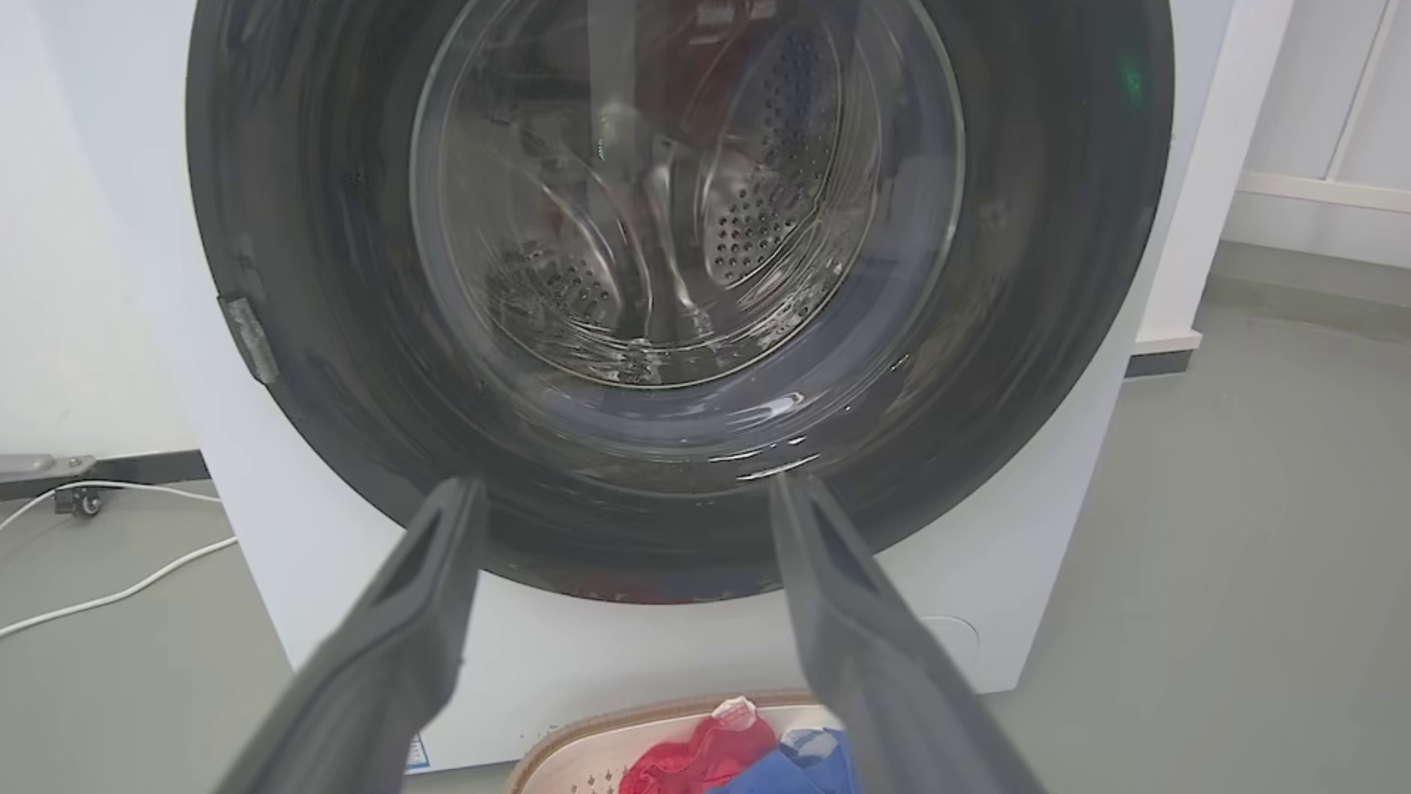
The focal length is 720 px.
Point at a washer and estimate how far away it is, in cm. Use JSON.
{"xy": [556, 110], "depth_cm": 39.7}
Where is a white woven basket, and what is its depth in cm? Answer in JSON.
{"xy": [570, 772], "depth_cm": 51.5}
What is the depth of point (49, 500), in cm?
106.1
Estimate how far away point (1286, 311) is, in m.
1.407
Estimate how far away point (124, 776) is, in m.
0.671
